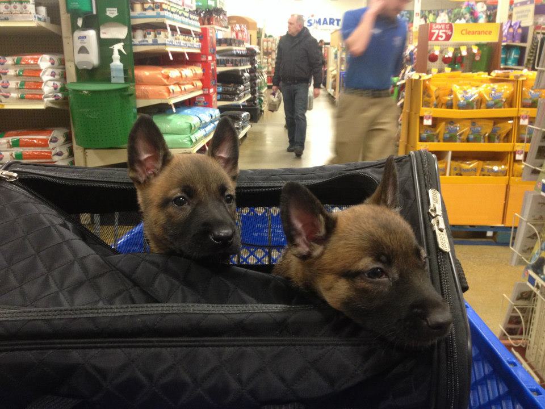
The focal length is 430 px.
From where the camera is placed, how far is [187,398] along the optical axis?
94 cm

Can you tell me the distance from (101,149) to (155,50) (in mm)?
942

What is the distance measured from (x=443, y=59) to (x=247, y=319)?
4968 mm

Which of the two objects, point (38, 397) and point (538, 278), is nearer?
point (38, 397)

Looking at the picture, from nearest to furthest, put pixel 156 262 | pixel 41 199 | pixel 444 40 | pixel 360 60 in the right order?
pixel 156 262 < pixel 41 199 < pixel 360 60 < pixel 444 40

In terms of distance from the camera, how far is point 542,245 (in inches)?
76.0

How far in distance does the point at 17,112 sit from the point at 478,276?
4112 mm

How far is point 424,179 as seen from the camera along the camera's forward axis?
52.7 inches

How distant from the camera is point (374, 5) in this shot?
7.91ft

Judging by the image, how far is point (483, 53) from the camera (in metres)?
4.92

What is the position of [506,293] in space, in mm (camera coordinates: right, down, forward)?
(1587, 602, 2898)

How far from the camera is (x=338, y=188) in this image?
1680mm

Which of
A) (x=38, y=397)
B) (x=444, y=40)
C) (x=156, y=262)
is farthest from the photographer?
(x=444, y=40)

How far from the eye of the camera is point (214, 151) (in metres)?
1.74

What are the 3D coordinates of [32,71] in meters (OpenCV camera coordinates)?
(-1.79, -0.99, 3.19)

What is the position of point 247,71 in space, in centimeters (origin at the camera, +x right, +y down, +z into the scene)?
(-54, -282, 906)

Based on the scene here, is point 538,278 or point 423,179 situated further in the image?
point 538,278

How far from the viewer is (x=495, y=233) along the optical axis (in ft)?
13.0

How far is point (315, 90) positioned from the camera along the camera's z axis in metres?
7.31

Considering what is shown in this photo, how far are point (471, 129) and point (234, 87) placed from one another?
4.93 meters

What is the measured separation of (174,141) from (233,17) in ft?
26.8

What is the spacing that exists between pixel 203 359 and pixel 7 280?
614 mm
